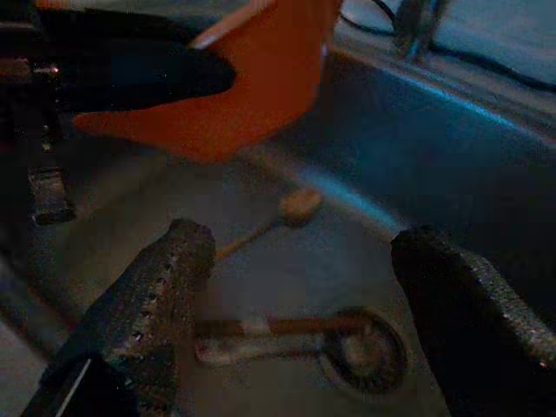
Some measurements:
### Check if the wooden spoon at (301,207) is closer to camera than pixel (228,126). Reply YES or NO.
NO

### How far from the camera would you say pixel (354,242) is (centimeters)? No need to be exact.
Estimated at 42 centimeters.

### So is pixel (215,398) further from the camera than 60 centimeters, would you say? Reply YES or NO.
NO

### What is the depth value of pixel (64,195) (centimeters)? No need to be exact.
Roughly 12 centimeters.

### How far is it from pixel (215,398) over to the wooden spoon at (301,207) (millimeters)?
I'd say 226 millimeters.

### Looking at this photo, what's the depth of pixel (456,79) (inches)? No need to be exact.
14 inches, roughly.

